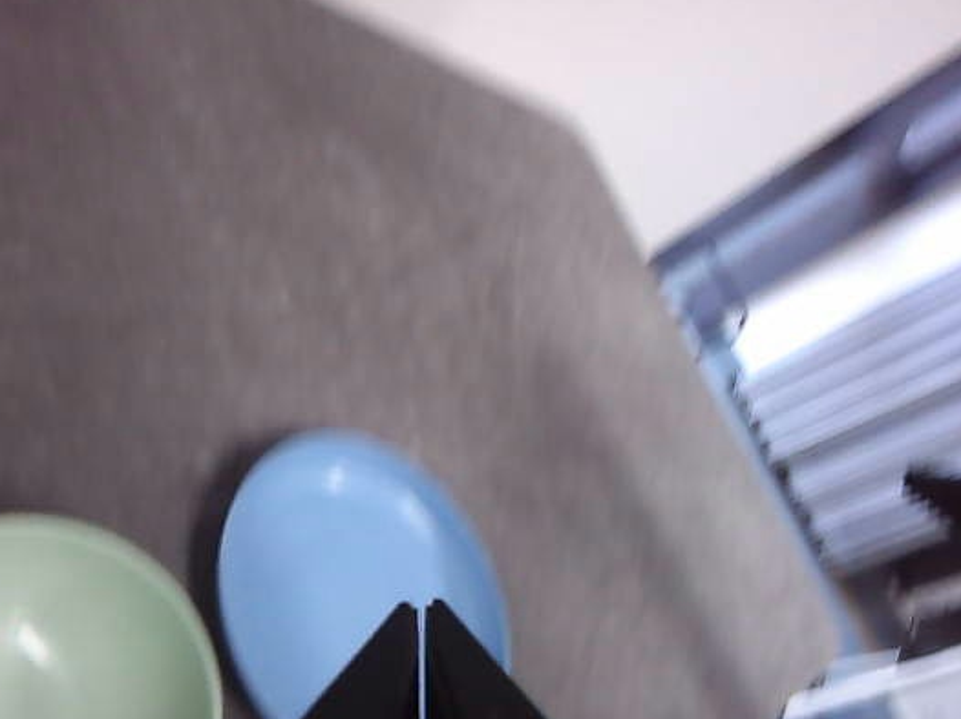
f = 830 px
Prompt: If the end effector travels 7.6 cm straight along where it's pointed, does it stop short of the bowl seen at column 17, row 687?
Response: yes

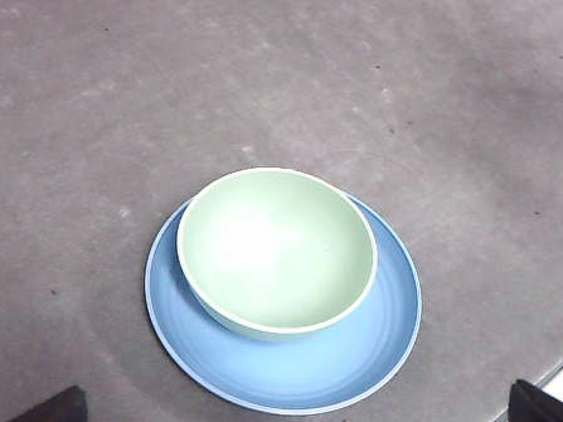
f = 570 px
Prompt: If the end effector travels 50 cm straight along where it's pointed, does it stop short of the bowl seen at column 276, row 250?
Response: no

